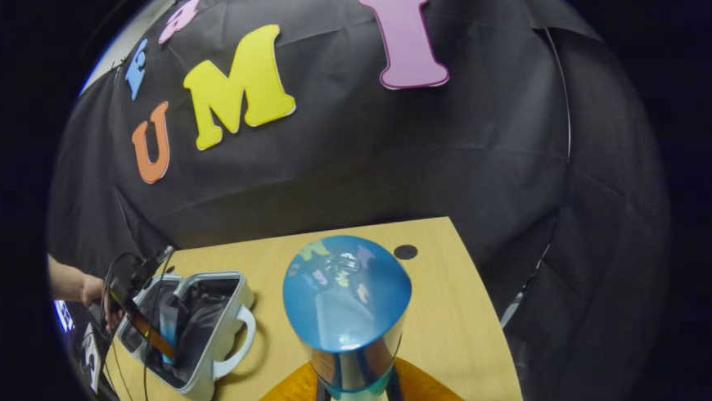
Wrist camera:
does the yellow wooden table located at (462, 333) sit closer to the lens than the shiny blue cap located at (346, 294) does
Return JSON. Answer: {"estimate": false}
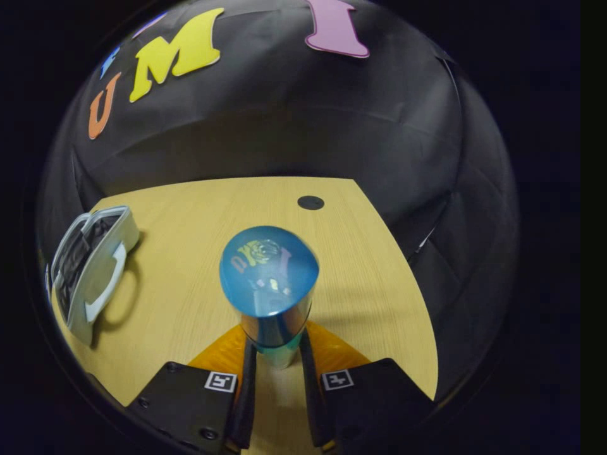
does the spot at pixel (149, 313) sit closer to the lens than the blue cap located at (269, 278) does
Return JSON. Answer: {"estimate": false}
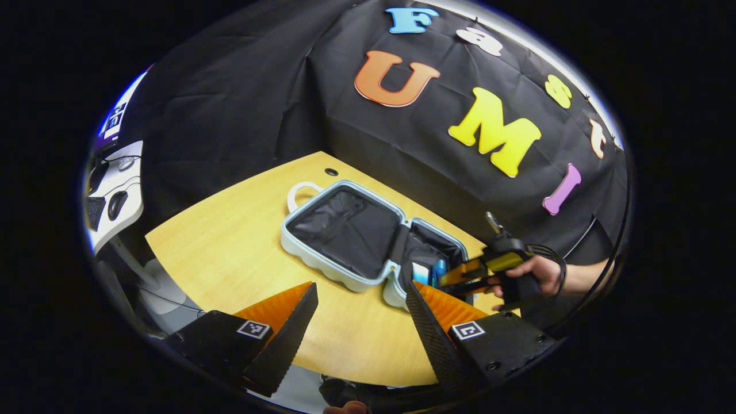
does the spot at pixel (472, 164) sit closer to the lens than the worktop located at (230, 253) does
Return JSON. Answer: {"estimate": false}
